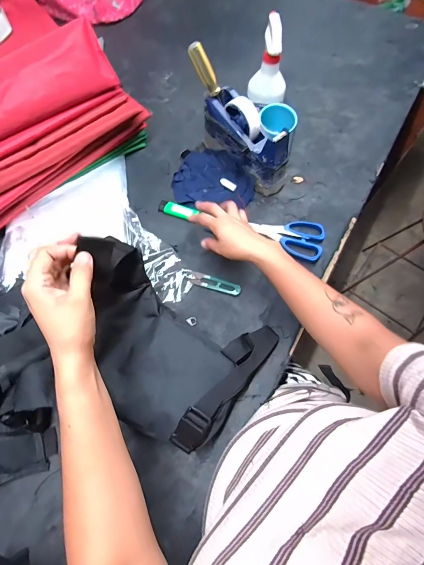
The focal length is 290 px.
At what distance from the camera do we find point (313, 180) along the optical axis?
60.2 centimetres

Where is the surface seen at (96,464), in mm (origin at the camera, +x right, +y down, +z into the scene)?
(-109, 172, 270)

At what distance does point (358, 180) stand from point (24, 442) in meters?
0.75

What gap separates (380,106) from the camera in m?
0.71

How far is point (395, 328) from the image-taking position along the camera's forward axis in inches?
47.60

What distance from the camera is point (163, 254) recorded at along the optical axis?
1.739 ft

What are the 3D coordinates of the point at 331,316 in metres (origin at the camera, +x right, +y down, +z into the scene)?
(0.160, 0.045, 0.385)

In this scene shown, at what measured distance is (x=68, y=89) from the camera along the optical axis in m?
0.50

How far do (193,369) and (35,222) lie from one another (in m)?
0.41

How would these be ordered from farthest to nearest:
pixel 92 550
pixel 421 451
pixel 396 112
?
pixel 396 112, pixel 92 550, pixel 421 451

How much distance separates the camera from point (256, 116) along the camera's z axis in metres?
0.53

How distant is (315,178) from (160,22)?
72.4cm

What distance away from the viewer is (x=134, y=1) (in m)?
0.84

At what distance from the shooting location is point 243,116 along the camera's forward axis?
0.53 m

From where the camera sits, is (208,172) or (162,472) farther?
(208,172)

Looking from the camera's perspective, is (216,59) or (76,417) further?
(216,59)

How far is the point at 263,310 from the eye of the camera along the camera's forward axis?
492 millimetres

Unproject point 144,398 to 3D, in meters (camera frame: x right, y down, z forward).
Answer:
(-0.091, 0.157, 0.387)

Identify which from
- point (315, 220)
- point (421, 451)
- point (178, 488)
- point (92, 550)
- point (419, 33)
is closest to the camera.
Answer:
point (421, 451)

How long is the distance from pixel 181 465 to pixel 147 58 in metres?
0.95

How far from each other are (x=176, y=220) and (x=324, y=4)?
87.2cm

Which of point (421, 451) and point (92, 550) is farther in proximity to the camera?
point (92, 550)

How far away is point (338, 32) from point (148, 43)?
0.54 meters
